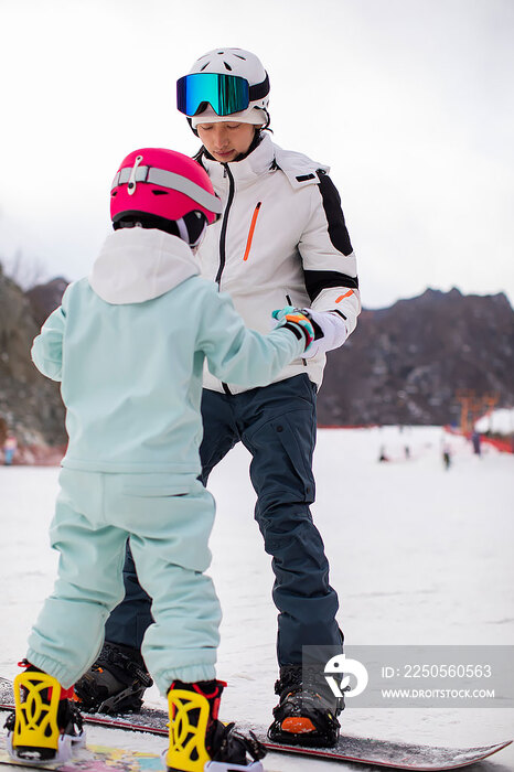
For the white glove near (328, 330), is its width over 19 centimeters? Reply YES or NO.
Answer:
NO
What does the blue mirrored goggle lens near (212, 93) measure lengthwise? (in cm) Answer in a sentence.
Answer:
Along its longest axis, the blue mirrored goggle lens near (212, 93) measures 17.6 centimeters.
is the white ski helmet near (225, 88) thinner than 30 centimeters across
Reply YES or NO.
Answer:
YES
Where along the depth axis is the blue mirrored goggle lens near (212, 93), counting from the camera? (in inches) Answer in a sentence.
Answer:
The estimated depth of the blue mirrored goggle lens near (212, 93) from the camera is 112.9 inches.
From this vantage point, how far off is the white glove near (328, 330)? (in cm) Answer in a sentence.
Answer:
The white glove near (328, 330) has a depth from the camera of 268.6 centimeters.
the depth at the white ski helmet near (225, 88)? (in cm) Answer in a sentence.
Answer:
The white ski helmet near (225, 88) sits 286.3 centimeters from the camera.
